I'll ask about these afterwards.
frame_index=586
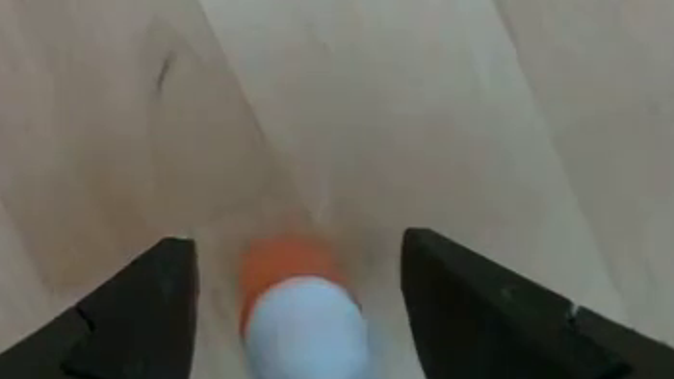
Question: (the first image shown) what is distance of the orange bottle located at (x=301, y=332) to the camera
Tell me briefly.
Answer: 8.9 centimetres or so.

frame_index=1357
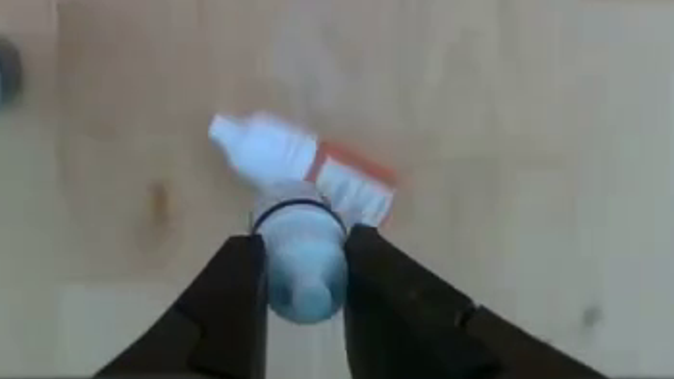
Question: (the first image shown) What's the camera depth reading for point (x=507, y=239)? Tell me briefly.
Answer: Roughly 11.9 centimetres.

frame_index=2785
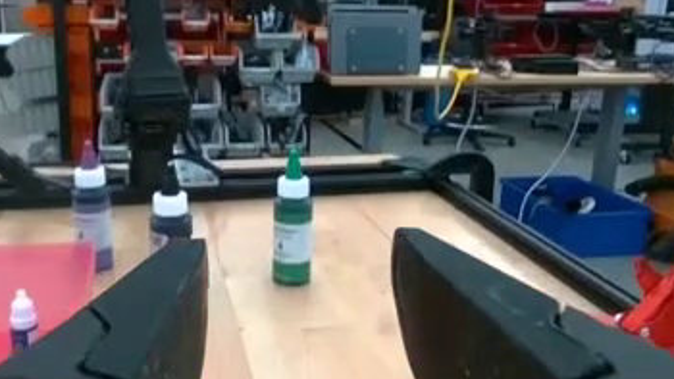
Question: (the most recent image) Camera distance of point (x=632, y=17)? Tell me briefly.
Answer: I'd estimate 303.8 centimetres.

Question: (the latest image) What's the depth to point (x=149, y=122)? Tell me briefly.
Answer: Around 70.5 centimetres.

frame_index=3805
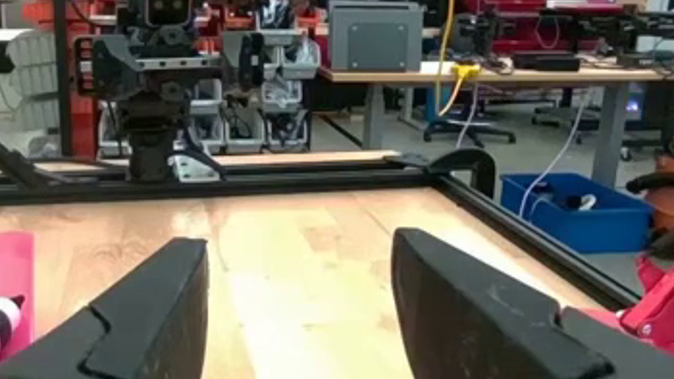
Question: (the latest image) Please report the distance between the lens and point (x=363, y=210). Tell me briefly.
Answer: Approximately 73.4 centimetres.

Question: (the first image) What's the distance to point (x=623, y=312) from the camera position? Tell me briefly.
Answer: Its depth is about 12.6 centimetres.

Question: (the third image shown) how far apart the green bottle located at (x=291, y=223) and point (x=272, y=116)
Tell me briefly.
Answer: The distance is about 187.3 centimetres.

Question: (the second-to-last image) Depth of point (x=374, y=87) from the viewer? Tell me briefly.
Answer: It's about 228.9 centimetres away.

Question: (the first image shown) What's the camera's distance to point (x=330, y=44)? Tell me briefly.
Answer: Roughly 10.7 centimetres.

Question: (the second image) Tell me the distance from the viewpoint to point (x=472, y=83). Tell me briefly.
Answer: Close to 17.0 centimetres.

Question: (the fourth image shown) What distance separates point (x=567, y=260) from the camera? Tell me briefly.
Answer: Around 60.8 centimetres.

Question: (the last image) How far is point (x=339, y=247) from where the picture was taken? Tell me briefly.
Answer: Estimated at 63.0 centimetres.

